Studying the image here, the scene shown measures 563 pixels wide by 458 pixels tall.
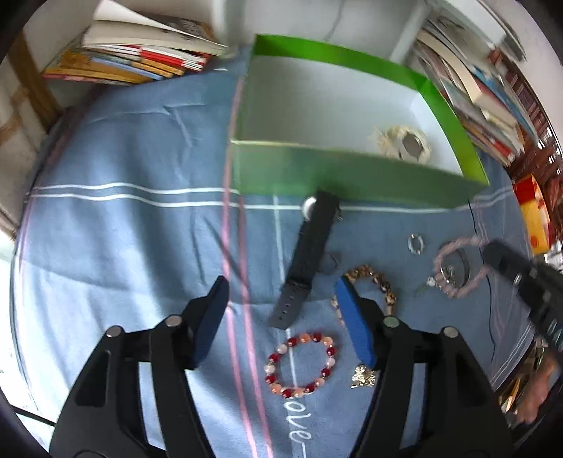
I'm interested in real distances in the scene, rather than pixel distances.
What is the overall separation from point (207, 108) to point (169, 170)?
9.6cm

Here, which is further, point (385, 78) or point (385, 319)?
point (385, 78)

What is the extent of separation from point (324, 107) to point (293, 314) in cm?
24.2

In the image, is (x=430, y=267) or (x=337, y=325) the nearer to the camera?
(x=337, y=325)

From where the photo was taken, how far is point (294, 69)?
0.244 meters

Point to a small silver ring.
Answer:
(416, 242)

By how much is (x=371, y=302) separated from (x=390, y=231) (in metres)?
0.134

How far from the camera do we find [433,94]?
0.226m

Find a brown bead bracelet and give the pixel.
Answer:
(377, 282)

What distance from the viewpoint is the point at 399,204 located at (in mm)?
212

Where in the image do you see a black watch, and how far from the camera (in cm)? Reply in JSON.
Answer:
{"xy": [311, 253], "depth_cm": 14.9}

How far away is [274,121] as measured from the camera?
226 mm

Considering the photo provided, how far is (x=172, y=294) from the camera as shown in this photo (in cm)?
15.2

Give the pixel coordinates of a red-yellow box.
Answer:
(531, 211)

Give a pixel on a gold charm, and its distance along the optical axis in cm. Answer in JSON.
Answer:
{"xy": [362, 377], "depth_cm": 13.2}

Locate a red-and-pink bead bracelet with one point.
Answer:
(300,364)

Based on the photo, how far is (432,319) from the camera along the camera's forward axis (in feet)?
0.558

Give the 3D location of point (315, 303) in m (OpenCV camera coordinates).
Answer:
(0.028, 0.065, 0.167)

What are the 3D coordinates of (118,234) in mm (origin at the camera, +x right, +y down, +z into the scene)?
(-153, 10, 160)

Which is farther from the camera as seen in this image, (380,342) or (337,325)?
(337,325)

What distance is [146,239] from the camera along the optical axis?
6.41 inches

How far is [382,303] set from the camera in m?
0.172

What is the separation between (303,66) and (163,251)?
0.284 m
